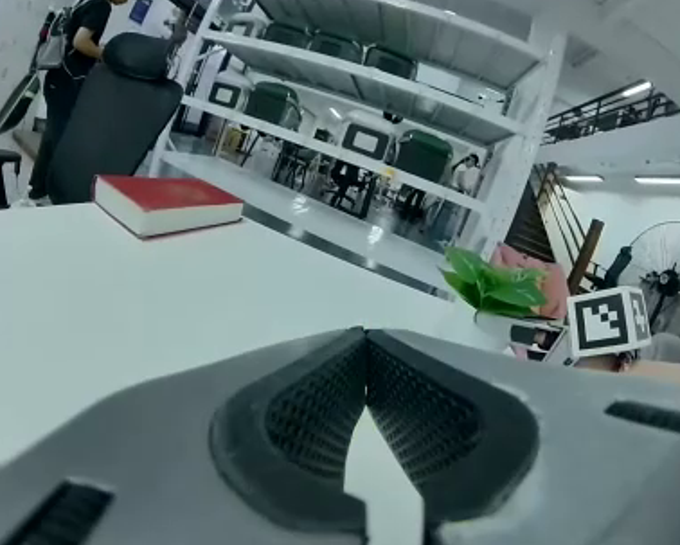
lens-to-point at (409, 110) distance - 1.38 metres.
lens-to-plant at (493, 283) distance - 0.35 metres.
lens-to-point at (441, 94) distance - 0.98 metres.
lens-to-point at (402, 141) distance - 1.21 metres.
lens-to-point at (220, 200) distance - 0.53 metres.
lens-to-point at (515, 241) distance - 4.02 metres.
